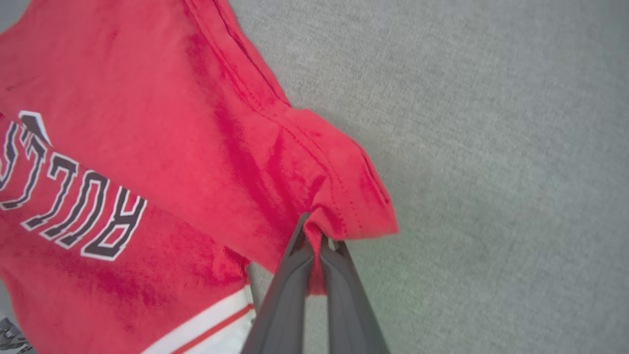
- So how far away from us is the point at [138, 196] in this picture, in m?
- Looks like 0.158 meters.
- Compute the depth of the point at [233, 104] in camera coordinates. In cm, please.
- The point at [233, 104] sits about 15.5 centimeters away.
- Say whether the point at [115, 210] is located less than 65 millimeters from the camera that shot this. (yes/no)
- No.
